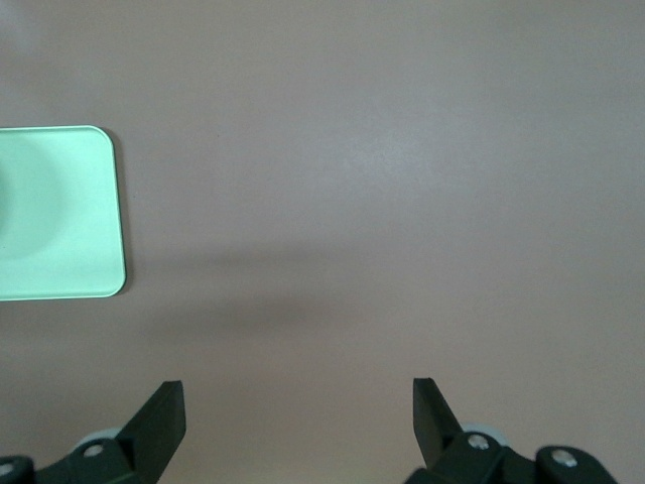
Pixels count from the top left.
Taking depth into account, the spot at pixel (338,54) and the spot at pixel (150,35) are 283 mm apart.
From the look of it, the spot at pixel (146,303) is 632 mm from the camera.
In this image, the depth of the spot at pixel (338,54) is roughly 582 mm.
The distance from the camera to the spot at pixel (472,364) is 641 mm.
The z-distance from the camera to the spot at pixel (150,35) is 580 mm.
